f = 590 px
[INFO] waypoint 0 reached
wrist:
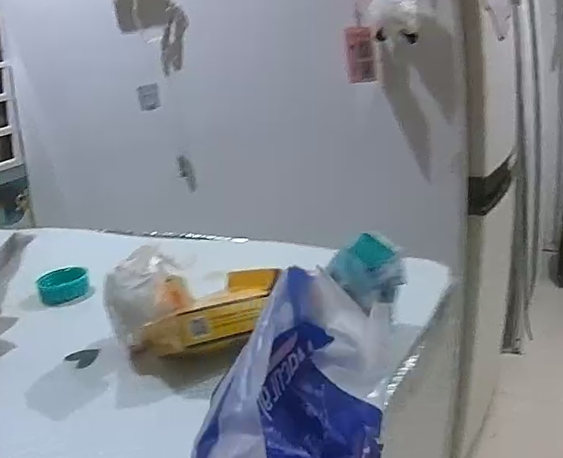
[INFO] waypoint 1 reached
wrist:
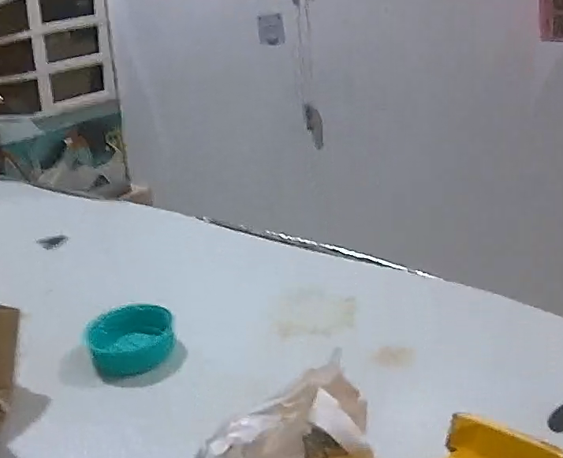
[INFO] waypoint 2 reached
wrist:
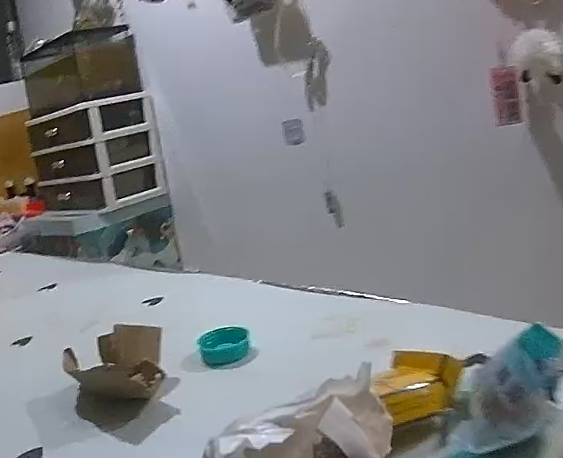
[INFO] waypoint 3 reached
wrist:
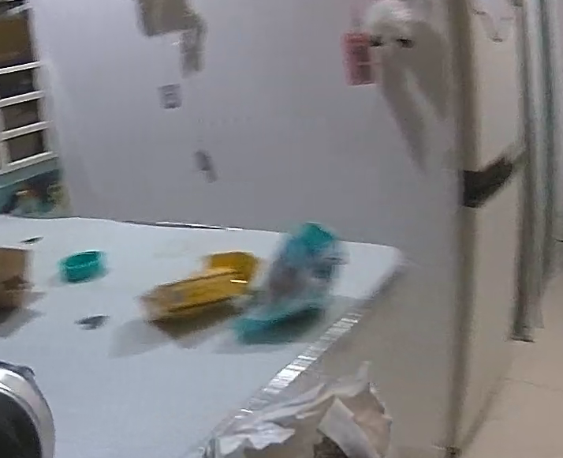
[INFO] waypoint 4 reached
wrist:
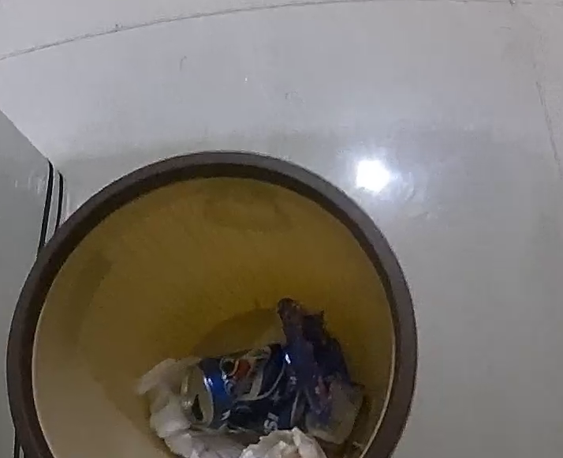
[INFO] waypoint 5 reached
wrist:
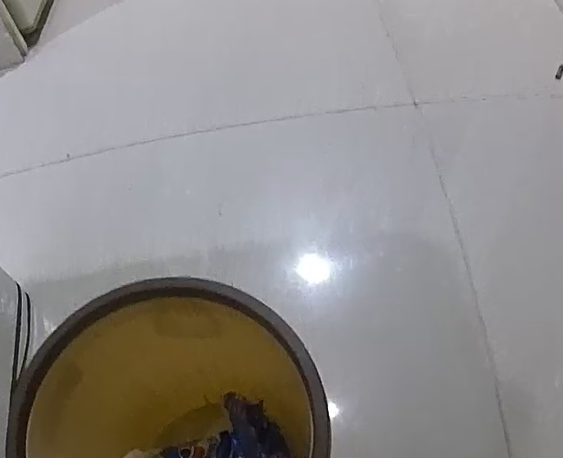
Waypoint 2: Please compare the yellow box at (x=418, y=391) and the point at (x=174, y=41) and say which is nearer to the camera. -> the yellow box at (x=418, y=391)
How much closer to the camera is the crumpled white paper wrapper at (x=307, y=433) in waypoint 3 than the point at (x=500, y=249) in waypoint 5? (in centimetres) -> 61 centimeters
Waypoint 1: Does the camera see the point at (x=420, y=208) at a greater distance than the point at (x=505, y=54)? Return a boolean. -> true
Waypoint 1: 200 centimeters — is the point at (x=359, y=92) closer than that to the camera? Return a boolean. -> true
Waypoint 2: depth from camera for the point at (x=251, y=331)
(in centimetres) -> 58 centimeters
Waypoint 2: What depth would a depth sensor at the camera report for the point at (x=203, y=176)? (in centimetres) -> 153 centimeters
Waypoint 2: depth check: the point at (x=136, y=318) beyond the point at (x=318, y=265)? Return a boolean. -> false
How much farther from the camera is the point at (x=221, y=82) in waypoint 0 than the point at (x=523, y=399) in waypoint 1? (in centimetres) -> 92 centimeters
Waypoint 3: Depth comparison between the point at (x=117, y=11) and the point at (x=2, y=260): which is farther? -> the point at (x=117, y=11)
